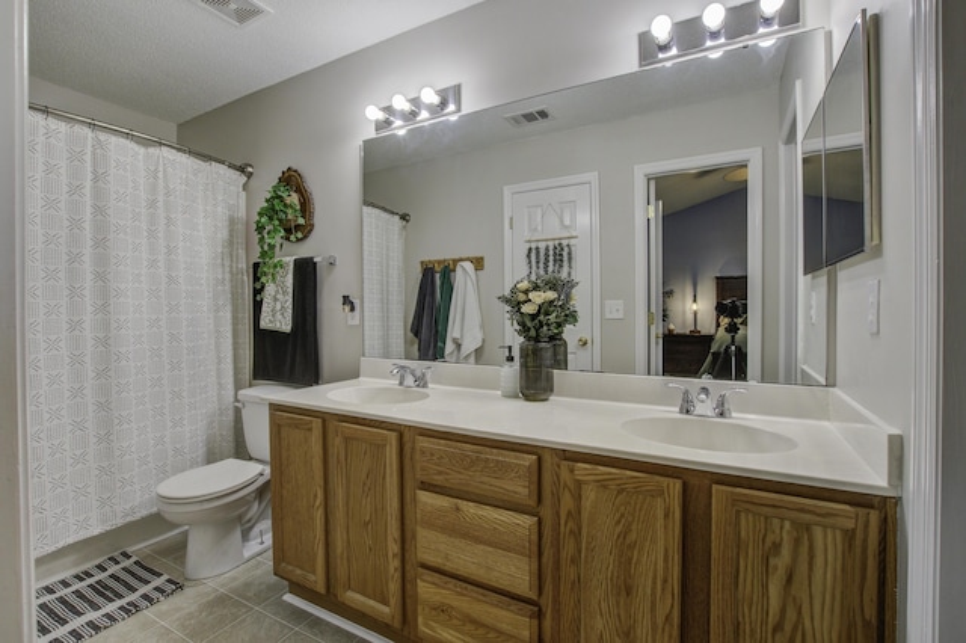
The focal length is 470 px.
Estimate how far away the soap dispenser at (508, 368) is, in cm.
183.0
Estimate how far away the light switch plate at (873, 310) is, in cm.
100.3
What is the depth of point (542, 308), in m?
1.771
